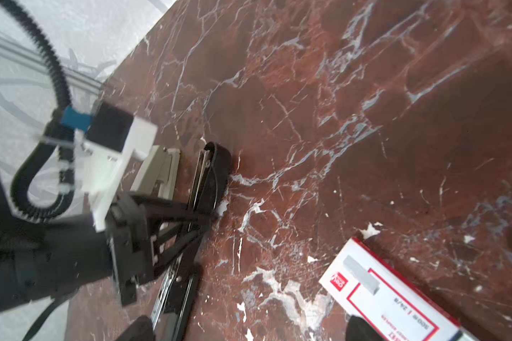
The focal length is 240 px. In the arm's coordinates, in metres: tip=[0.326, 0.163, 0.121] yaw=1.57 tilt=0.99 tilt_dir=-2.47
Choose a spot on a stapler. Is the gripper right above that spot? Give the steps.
Stapler: pixel (177, 322)
Spot straight below the gripper: (344, 294)
Error right in the picture ≈ -0.197 m
Error up in the picture ≈ -0.045 m
Picture right, in the arm's axes = (cos(yaw), sin(yaw)) = (cos(1.57), sin(1.57)) = (0.001, 1.000)
Picture up, in the arm's axes = (-sin(yaw), cos(yaw)) = (-1.000, 0.001)
Move = error right × picture right + error up × picture up = -0.197 × (0.001, 1.000) + (-0.045) × (-1.000, 0.001) = (0.045, -0.197) m
New position = tip + move = (0.326, 0.163) + (0.045, -0.197) = (0.371, -0.034) m
Distance to move = √(0.045² + (-0.197)²) = 0.202 m
Lined up (within 0.02 m)? 0.202 ≥ 0.02, so no
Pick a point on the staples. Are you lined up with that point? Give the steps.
Staples: pixel (391, 304)
Spot straight below the gripper: (344, 294)
Error right in the picture ≈ 0.029 m
Error up in the picture ≈ -0.003 m
Picture right, in the arm's axes = (cos(yaw), sin(yaw)) = (cos(1.57), sin(1.57)) = (0.001, 1.000)
Picture up, in the arm's axes = (-sin(yaw), cos(yaw)) = (-1.000, 0.001)
Move = error right × picture right + error up × picture up = 0.029 × (0.001, 1.000) + (-0.003) × (-1.000, 0.001) = (0.003, 0.029) m
New position = tip + move = (0.326, 0.163) + (0.003, 0.029) = (0.329, 0.192) m
Distance to move = √(0.003² + 0.029²) = 0.029 m
Lined up (within 0.02 m)? 0.029 ≥ 0.02, so no
